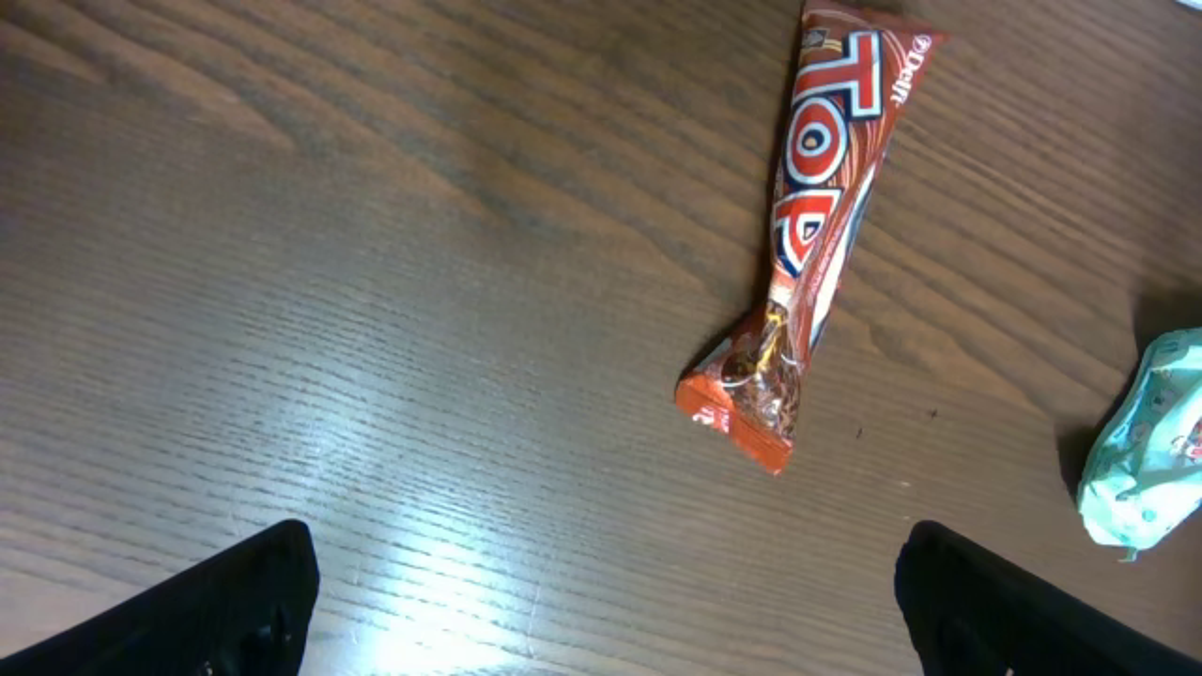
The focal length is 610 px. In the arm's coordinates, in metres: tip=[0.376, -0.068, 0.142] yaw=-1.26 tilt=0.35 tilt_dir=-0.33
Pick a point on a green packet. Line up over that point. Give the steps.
Green packet: at (1140, 481)
Spot straight below the gripper: (520, 357)
Error right in the picture ≈ 0.289 m
Error up in the picture ≈ -0.065 m
Picture right, in the arm's axes = (cos(yaw), sin(yaw)) = (cos(-1.26), sin(-1.26)) = (0.306, -0.952)
Picture up, in the arm's axes = (-sin(yaw), cos(yaw)) = (0.952, 0.306)
Move = error right × picture right + error up × picture up = 0.289 × (0.306, -0.952) + (-0.065) × (0.952, 0.306) = (0.027, -0.295) m
Target = tip + move = (0.376, -0.068) + (0.027, -0.295) = (0.403, -0.363) m
Distance to move = √(0.027² + (-0.295)²) = 0.296 m
Lined up already (within 0.02 m)? 0.296 ≥ 0.02, so no
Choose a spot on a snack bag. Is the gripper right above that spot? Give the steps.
Snack bag: at (866, 49)
Spot straight below the gripper: (520, 357)
Error right in the picture ≈ 0.121 m
Error up in the picture ≈ 0.115 m
Picture right, in the arm's axes = (cos(yaw), sin(yaw)) = (cos(-1.26), sin(-1.26)) = (0.306, -0.952)
Picture up, in the arm's axes = (-sin(yaw), cos(yaw)) = (0.952, 0.306)
Move = error right × picture right + error up × picture up = 0.121 × (0.306, -0.952) + 0.115 × (0.952, 0.306) = (0.147, -0.080) m
Target = tip + move = (0.376, -0.068) + (0.147, -0.080) = (0.523, -0.148) m
Distance to move = √(0.147² + (-0.080)²) = 0.167 m
Lined up (within 0.02 m)? 0.167 ≥ 0.02, so no
